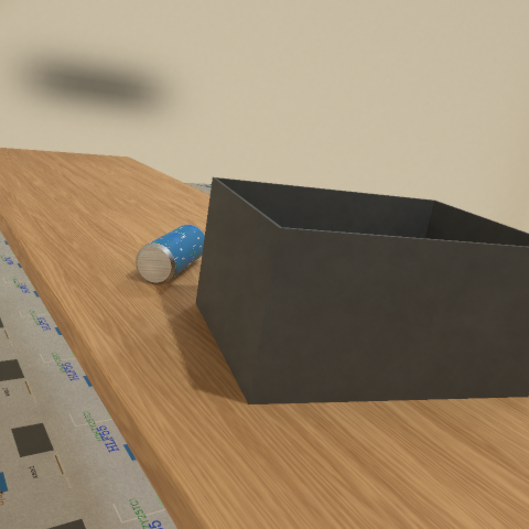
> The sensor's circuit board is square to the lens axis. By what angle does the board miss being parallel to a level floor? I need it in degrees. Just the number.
73
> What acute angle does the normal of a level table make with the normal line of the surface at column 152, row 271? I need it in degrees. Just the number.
90
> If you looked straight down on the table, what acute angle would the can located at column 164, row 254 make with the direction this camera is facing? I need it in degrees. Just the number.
9
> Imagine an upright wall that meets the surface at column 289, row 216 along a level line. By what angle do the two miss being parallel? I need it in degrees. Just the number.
0
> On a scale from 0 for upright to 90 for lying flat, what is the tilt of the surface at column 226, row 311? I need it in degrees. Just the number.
0
